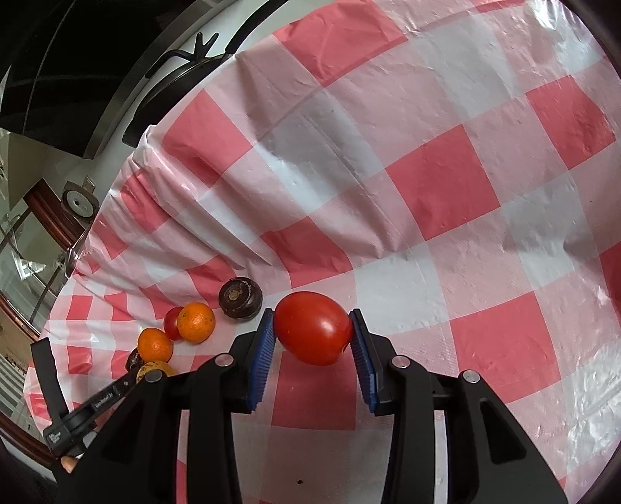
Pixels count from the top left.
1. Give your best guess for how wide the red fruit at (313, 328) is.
~3.9 centimeters
